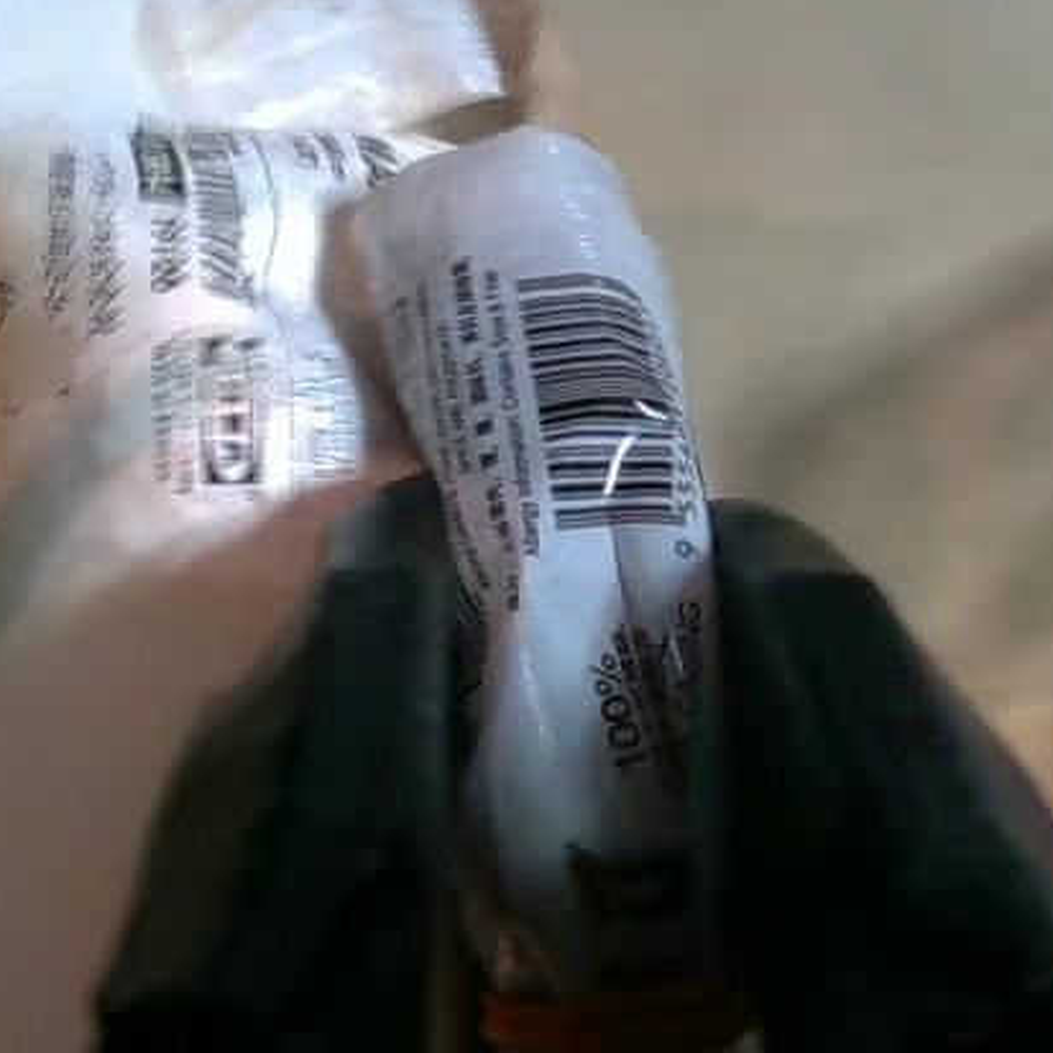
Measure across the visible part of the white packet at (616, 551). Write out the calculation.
Actual size ≈ 1.9 cm
Opposite edges: (461, 575), (709, 538)
Apparent size = √((709 − 461)² + (575 − 538)²) = 251 px
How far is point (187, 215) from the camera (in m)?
0.120
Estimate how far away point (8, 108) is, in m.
0.129
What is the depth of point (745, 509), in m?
0.088
